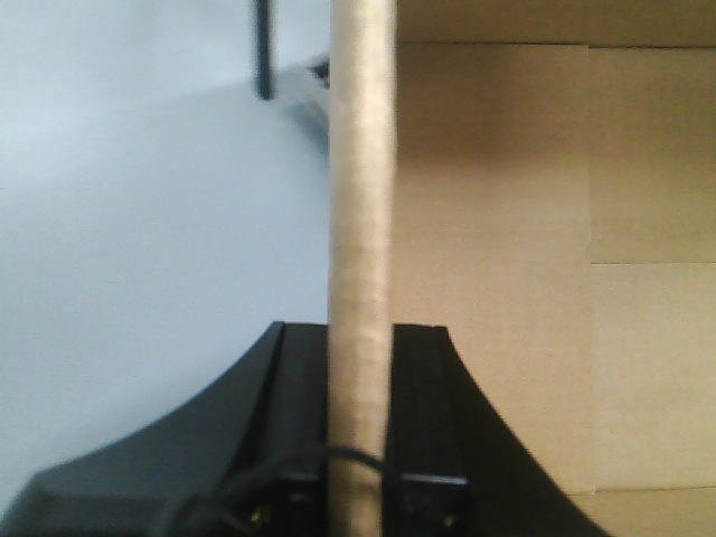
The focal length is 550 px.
The camera sees the box near [502, 224] at a depth of 30.4cm.
The camera sees the surface at [162, 426] at a depth of 7.5cm.
The camera sees the surface at [556, 425] at a depth of 30.7cm.
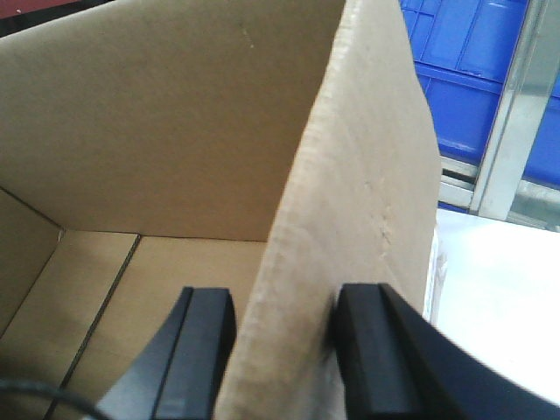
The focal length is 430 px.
The camera sees the surface at [121, 116] at a depth of 26.4cm.
The camera sees the metal post near [515, 115] at a depth of 71.2cm.
The camera sees the box near [174, 148] at a depth of 27.9cm.
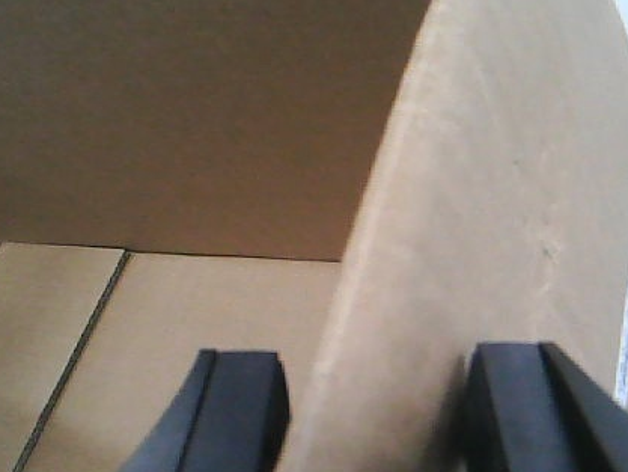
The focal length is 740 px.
The camera sees the surface at [158, 270] at a depth of 40.9cm.
The camera sees the box near [189, 52] at a depth of 24.7cm.
The camera sees the surface at [557, 270] at a depth of 16.5cm.
